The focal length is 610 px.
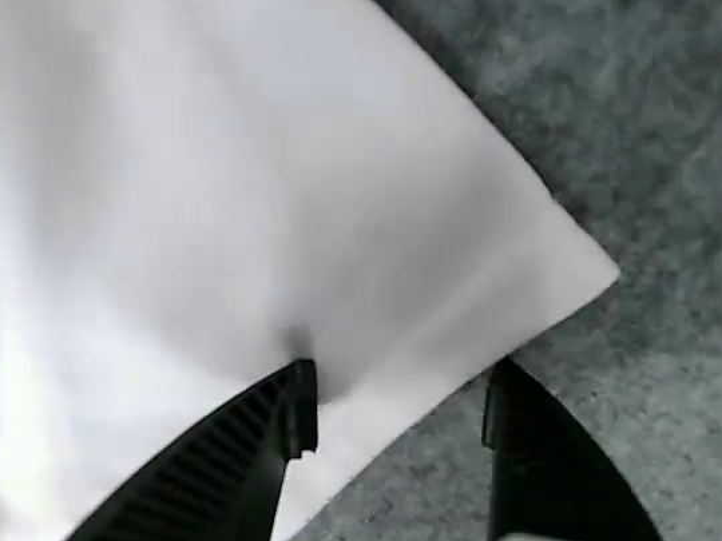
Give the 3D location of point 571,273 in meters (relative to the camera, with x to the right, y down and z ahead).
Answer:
(0.042, 0.001, 0.124)

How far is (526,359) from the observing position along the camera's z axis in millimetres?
133

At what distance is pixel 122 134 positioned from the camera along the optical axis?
0.11 meters

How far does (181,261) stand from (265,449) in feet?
0.14

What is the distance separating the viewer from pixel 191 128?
114 mm

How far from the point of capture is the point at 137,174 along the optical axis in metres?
0.12

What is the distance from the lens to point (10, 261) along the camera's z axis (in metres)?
0.12

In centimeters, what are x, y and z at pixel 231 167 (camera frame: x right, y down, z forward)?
(-2.5, -2.0, 11.7)

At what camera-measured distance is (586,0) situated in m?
0.10

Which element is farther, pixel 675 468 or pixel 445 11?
pixel 675 468

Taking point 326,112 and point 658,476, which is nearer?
point 326,112

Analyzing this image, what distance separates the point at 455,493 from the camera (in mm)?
149

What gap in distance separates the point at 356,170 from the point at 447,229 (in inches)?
0.84

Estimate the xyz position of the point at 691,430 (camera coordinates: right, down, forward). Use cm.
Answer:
(7.7, 3.7, 14.4)

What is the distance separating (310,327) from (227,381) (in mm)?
24

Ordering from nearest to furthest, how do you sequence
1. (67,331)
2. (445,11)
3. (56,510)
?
(445,11)
(67,331)
(56,510)

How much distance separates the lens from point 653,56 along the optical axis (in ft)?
0.35

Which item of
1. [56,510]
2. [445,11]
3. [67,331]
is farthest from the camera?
[56,510]

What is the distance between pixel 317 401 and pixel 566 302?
0.191 feet

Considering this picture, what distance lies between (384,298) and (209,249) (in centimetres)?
3.8

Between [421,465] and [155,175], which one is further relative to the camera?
[421,465]

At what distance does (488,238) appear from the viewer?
0.397 ft

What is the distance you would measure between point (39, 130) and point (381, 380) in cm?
8.6
